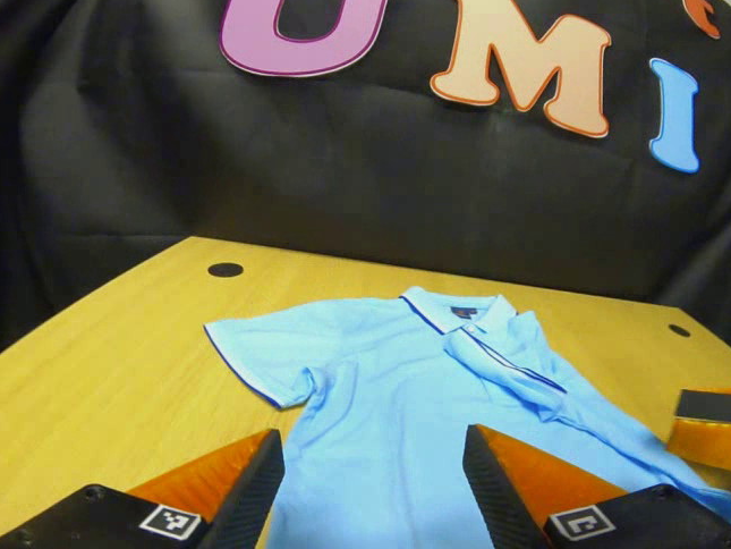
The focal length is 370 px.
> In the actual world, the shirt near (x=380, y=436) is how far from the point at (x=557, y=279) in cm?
51.4 cm.
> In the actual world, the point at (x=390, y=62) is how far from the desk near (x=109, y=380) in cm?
58.2 cm.
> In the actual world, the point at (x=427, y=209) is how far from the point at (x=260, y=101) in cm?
34.2 cm.
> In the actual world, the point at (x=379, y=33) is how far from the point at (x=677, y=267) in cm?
77.3 cm.
